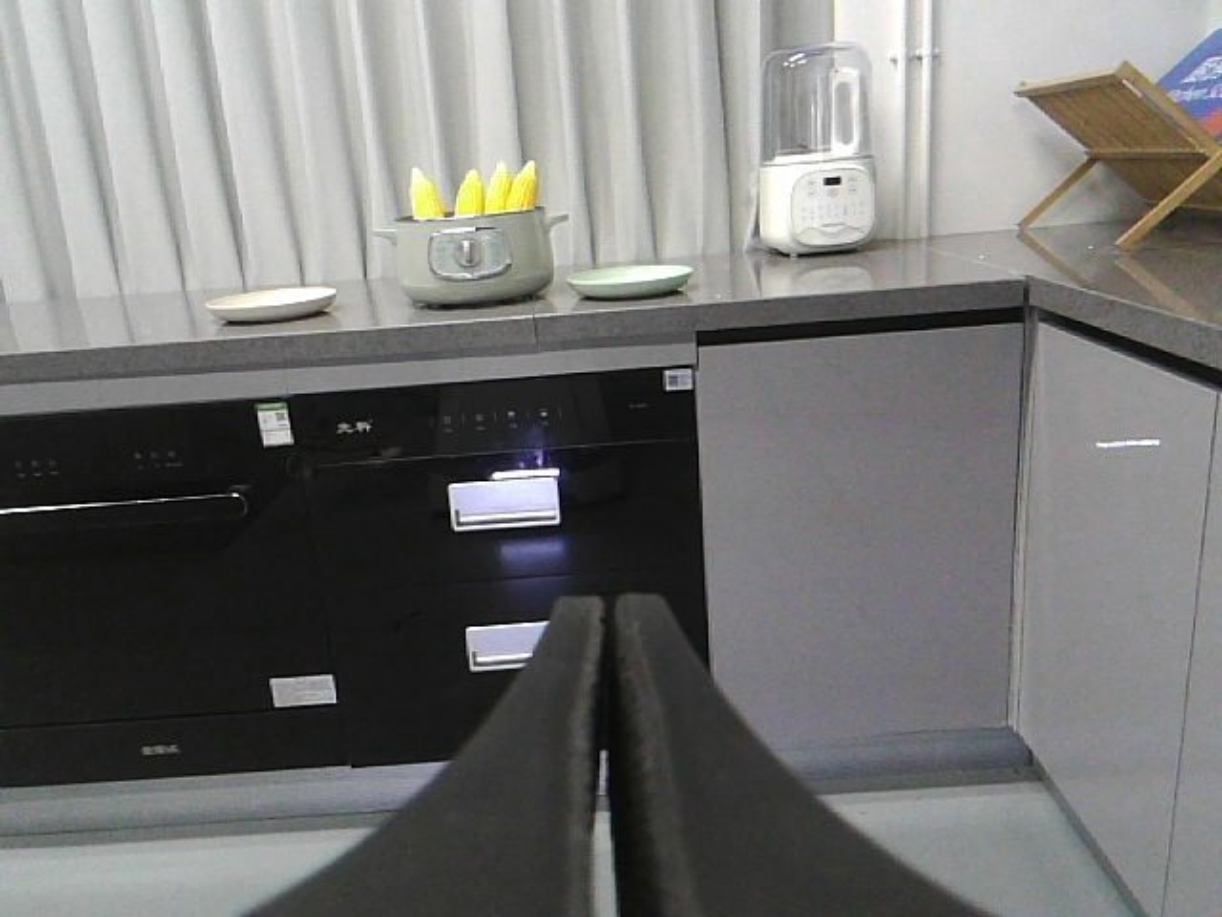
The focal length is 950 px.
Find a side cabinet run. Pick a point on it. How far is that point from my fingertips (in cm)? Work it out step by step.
Where the fingertips would meet: at (611, 670), depth ~ 12.0 cm
Side cabinet run: at (1117, 575), depth ~ 114.1 cm
Ahead = object depth - fingertip depth = 114.1 - 12.0 = 102.1 cm
Right of the fingertips ~ 60.3 cm
Down from the fingertips ~ 13.9 cm
Straight-line distance = sqrt(ahead**2 + right**2 + down**2) = sqrt(102.1**2 + 60.3**2 + 13.9**2) = 119.4 cm
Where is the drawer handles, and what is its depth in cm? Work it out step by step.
Position in the image: (505, 503)
Opposite edges: (450, 503), (560, 496)
Size in the image = sqrt((560 - 450)**2 + (503 - 496)**2) = 110 px
Real size ~ 16.4 cm
Distance = focal length * real size / size in the image = 950 * 16.4 / 110 = 141.6 cm
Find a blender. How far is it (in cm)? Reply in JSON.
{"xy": [816, 151], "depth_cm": 174.3}
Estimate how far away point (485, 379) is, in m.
1.355
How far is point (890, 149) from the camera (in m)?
1.851
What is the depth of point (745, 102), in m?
1.845
